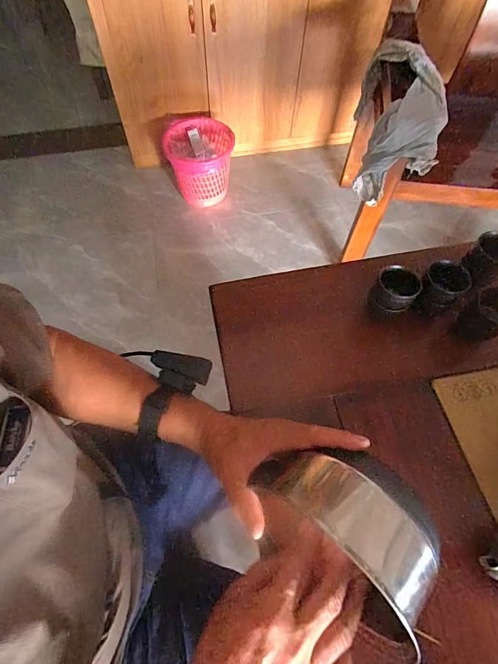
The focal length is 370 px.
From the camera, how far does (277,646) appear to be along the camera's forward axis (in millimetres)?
299

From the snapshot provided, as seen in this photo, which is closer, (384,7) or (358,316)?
(358,316)

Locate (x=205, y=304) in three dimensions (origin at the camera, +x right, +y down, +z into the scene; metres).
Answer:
(-0.151, -0.097, 1.251)

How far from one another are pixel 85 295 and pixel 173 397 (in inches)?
40.32

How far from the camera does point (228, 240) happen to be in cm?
143.2

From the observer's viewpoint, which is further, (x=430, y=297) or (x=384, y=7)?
(x=384, y=7)

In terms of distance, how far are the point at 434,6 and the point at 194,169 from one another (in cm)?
100.4

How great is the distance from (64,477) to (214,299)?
0.992 feet

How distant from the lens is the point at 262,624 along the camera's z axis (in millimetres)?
306

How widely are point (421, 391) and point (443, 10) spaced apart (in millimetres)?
1521

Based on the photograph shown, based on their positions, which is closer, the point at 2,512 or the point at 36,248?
the point at 2,512

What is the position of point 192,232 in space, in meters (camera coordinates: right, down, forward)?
(-0.229, -0.398, 1.438)

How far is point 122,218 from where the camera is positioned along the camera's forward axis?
1467 mm

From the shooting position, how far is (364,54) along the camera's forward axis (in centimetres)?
140.2

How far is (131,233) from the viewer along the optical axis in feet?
4.700

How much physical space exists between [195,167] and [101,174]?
482mm

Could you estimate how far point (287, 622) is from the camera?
1.006ft

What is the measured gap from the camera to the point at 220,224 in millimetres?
1453

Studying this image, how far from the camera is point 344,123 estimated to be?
162.8 centimetres

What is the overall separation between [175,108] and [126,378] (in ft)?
4.913

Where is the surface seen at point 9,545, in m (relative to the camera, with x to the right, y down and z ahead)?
(-0.180, 0.159, 0.273)

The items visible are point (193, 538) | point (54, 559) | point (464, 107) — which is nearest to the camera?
point (54, 559)

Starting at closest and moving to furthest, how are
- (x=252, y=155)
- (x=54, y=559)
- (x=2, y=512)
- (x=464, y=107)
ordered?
(x=2, y=512), (x=54, y=559), (x=464, y=107), (x=252, y=155)
